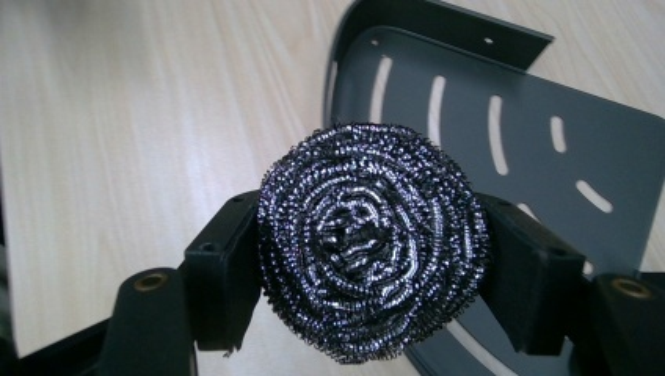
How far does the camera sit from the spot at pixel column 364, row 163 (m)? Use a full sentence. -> The distance between the lens and the spot at pixel column 364, row 163 is 0.073 m.
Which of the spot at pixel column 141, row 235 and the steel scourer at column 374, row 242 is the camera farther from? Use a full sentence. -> In terms of distance to the camera, between the spot at pixel column 141, row 235 and the steel scourer at column 374, row 242 the larger belongs to the spot at pixel column 141, row 235.
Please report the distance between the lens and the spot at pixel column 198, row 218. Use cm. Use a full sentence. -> The range from the camera to the spot at pixel column 198, row 218 is 23.7 cm.
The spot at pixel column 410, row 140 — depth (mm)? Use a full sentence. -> The spot at pixel column 410, row 140 has a depth from the camera of 74 mm.
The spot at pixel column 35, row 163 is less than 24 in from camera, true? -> Yes
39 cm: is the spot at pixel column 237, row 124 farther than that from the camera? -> No
